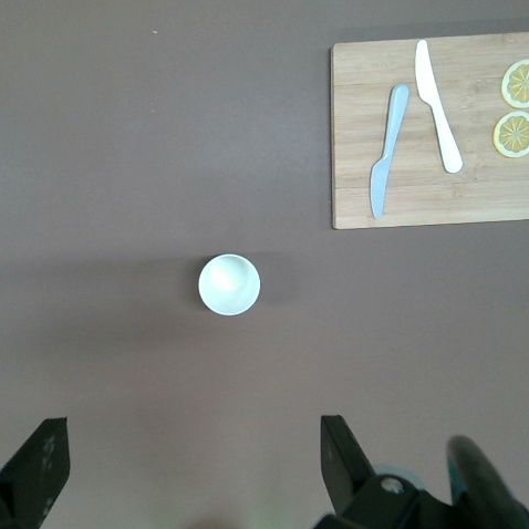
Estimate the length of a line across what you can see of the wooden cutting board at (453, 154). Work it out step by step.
Actual size ≈ 24.4 cm
Endpoints: (447, 37), (457, 223)
Size in pixels = √((457 − 447)² + (223 − 37)²) = 186 px
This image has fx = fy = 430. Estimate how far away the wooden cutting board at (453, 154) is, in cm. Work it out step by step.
Depth = focal length × actual size ÷ size in pixels = 430 × 24.4 ÷ 186 = 56.4 cm
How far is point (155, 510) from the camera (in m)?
0.676
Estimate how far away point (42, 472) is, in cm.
12.7
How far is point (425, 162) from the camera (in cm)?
57.8
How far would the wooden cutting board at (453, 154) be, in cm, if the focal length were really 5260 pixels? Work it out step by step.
Depth = focal length × actual size ÷ size in pixels = 5260 × 24.4 ÷ 186 = 690.0 cm
